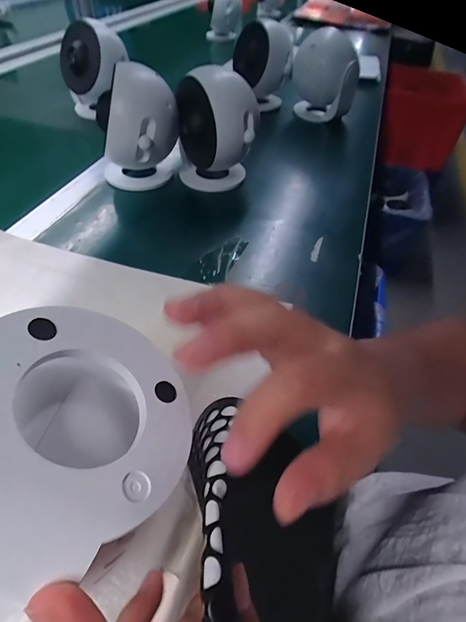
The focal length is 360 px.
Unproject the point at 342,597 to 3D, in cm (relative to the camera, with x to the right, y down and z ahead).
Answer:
(7.9, 20.7, 26.3)

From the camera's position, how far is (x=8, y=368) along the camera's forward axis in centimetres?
13.1

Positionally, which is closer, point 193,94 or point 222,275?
point 222,275

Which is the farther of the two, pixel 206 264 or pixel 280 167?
pixel 280 167

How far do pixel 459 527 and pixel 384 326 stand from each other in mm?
785

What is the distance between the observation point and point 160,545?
0.187m

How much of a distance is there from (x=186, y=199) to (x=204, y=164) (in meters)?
0.052

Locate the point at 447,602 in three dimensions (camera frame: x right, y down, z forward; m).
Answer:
(0.112, 0.151, 0.189)

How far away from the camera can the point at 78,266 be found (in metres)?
0.369

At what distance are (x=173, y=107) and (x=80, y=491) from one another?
42.8cm

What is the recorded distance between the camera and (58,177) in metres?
0.515

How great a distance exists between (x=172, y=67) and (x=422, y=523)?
138.7 centimetres

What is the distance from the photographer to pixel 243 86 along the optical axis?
0.416 m

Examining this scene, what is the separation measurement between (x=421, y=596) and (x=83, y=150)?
0.612m

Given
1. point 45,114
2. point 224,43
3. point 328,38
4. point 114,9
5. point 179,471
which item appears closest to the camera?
point 179,471

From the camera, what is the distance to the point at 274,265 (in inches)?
15.43

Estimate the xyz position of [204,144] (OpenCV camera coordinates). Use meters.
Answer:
(-0.035, -0.204, 0.445)

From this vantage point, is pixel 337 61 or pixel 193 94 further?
pixel 337 61

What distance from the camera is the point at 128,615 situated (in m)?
0.147

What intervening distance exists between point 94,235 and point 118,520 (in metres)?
0.348

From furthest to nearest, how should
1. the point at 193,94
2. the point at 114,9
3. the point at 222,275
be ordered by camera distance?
the point at 114,9
the point at 193,94
the point at 222,275

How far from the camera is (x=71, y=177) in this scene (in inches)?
20.33

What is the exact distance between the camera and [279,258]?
1.317 ft
